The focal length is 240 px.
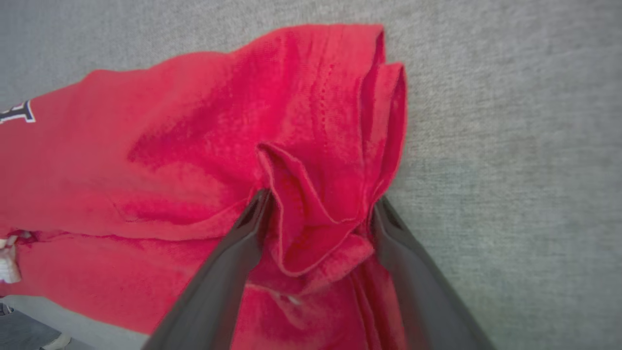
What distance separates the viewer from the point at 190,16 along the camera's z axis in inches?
4.48

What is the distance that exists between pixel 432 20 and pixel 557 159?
0.06 metres

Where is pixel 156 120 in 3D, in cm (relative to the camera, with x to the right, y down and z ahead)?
(-7.3, -2.6, 11.2)

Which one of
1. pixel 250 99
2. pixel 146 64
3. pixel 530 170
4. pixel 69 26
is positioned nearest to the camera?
pixel 530 170

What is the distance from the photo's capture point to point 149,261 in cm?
14.0

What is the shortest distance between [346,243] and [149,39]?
5.66 inches

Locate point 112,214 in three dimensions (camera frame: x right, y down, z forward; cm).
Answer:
(-11.7, 2.4, 14.0)

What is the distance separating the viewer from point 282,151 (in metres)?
0.10

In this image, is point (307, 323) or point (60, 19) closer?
point (307, 323)

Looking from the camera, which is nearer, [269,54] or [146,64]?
[269,54]

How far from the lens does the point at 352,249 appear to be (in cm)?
9.0

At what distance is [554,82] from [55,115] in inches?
10.48

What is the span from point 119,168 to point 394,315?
15.2 centimetres

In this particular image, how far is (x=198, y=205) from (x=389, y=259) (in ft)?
0.31

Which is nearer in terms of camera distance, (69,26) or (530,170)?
(530,170)

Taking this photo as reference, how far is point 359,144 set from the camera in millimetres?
88

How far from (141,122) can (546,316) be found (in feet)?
0.63

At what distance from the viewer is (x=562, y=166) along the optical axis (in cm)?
7.3

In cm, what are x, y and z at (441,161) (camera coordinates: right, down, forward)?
(4.7, -0.5, 8.5)

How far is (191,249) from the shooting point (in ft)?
0.42

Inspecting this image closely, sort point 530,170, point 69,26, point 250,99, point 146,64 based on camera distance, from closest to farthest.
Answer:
point 530,170 < point 250,99 < point 146,64 < point 69,26

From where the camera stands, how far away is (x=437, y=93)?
0.270 ft

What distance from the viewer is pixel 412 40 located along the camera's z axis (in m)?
0.08
